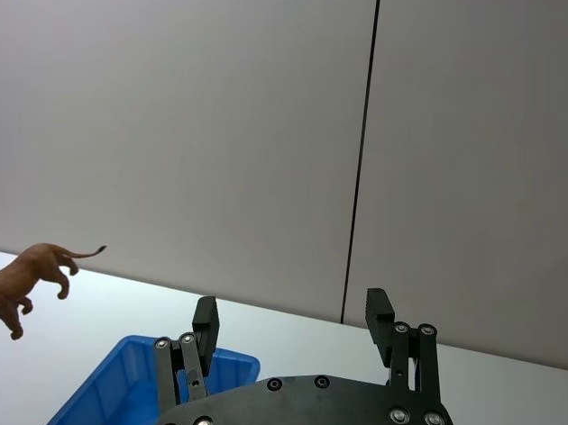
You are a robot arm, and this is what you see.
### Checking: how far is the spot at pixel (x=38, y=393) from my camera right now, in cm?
44.2

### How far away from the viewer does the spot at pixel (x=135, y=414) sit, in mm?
414

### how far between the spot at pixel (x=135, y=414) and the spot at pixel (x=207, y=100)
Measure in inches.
16.4

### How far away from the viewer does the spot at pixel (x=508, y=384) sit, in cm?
47.4

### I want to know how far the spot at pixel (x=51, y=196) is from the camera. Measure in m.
0.657

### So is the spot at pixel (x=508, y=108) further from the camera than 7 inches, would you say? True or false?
True

